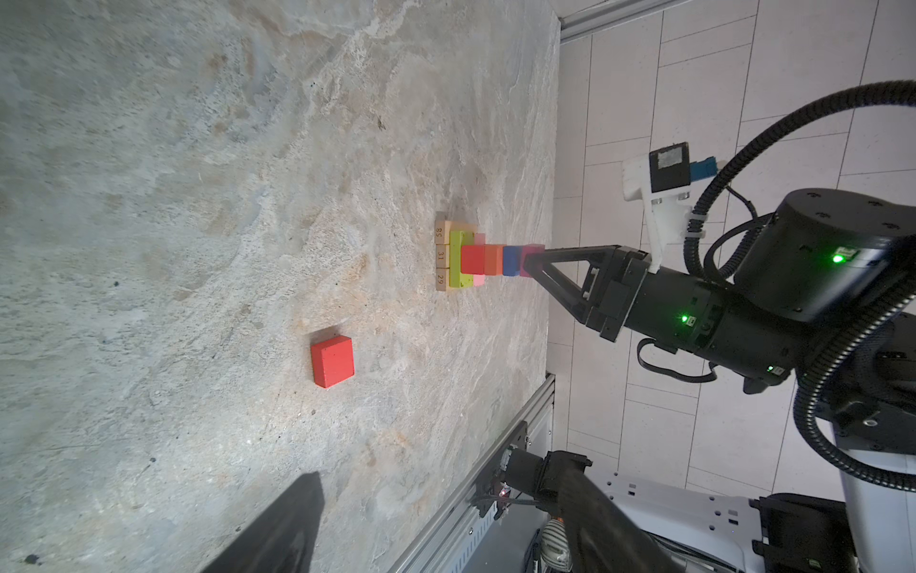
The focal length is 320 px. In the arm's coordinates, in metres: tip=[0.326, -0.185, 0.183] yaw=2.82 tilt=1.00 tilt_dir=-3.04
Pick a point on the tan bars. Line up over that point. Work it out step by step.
Tan bars: at (440, 259)
Spot straight below the gripper: (199, 378)
Offset right in the picture ≈ 0.235 m
Offset up in the picture ≈ 0.070 m
Picture right, in the arm's axes = (cos(yaw), sin(yaw)) = (cos(2.82), sin(2.82)) = (-0.949, 0.316)
Picture up, in the arm's axes = (-sin(yaw), cos(yaw)) = (-0.316, -0.949)
Move = offset right · picture right + offset up · picture up = 0.235 · (-0.949, 0.316) + 0.070 · (-0.316, -0.949) = (-0.245, 0.008) m
Goal = tip + move = (0.326, -0.185) + (-0.245, 0.008) = (0.081, -0.177) m
Length of the move = √((-0.245)² + 0.008²) = 0.245 m
Lined up before the move (within 0.02 m)? 0.245 ≥ 0.02, so no
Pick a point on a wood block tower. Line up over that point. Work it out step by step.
Wood block tower: at (476, 259)
Spot straight below the gripper: (199, 378)
Offset right in the picture ≈ 0.242 m
Offset up in the picture ≈ 0.069 m
Picture right, in the arm's axes = (cos(yaw), sin(yaw)) = (cos(2.82), sin(2.82)) = (-0.949, 0.316)
Picture up, in the arm's axes = (-sin(yaw), cos(yaw)) = (-0.316, -0.949)
Move = offset right · picture right + offset up · picture up = 0.242 · (-0.949, 0.316) + 0.069 · (-0.316, -0.949) = (-0.251, 0.011) m
Goal = tip + move = (0.326, -0.185) + (-0.251, 0.011) = (0.075, -0.174) m
Length of the move = √((-0.251)² + 0.011²) = 0.251 m
Lined up before the move (within 0.02 m)? 0.251 ≥ 0.02, so no
